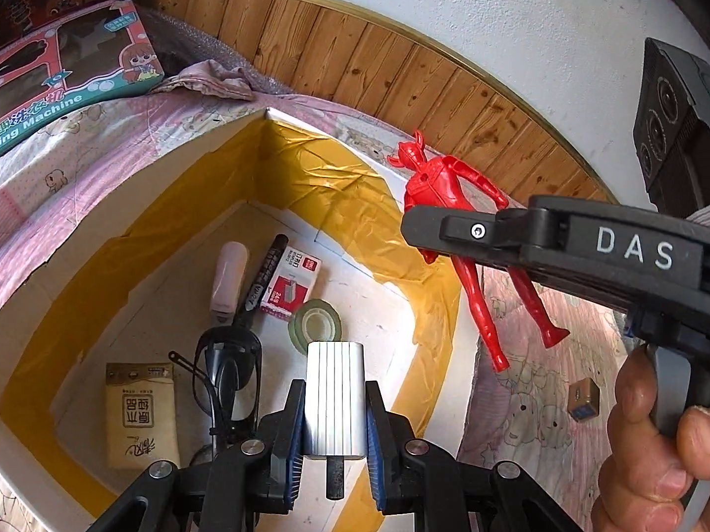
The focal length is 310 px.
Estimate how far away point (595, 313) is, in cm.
58.1
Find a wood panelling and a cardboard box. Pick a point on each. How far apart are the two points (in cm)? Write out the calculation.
Wood panelling: pixel (327, 53), depth ≈ 42.5 cm
Cardboard box: pixel (294, 279), depth ≈ 27.3 cm
Offset across the image ≈ 45.8 cm
Depth offset = 42.5 - 27.3 = 15.2 cm
Distance = √(offset across the image² + depth offset²) = √(45.8² + 15.2²) = 48.3 cm
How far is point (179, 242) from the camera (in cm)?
23.4
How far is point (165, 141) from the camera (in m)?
0.329
